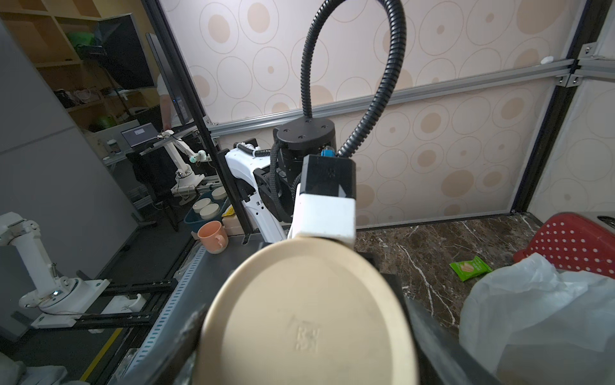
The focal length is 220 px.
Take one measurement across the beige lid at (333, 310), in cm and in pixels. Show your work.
Actual span ≈ 6.7 cm
Edges: (208, 311), (402, 310)
Span in pixels = sqrt((402 - 208)^2 + (311 - 310)^2) = 194 px
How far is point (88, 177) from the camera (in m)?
2.076
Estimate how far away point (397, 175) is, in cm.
75.6
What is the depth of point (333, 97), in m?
0.632
